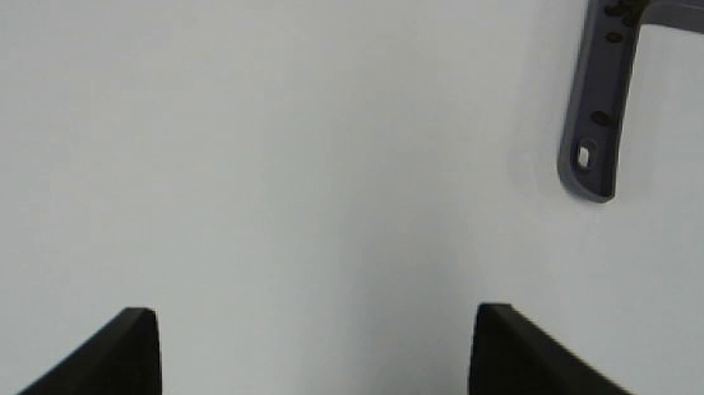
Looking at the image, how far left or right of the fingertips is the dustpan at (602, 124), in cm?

Right: 17.9 centimetres.

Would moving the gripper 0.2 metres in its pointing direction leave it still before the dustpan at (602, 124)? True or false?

True.

